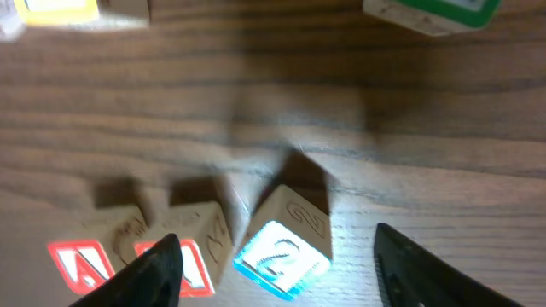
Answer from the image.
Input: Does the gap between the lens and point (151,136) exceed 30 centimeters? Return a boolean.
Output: False
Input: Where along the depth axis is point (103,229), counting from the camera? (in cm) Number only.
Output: 12.8
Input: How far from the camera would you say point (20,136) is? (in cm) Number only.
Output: 14.5
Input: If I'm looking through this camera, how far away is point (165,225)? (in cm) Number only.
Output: 12.6
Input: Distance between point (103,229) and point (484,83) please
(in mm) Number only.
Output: 171
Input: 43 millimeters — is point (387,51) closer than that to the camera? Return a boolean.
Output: False
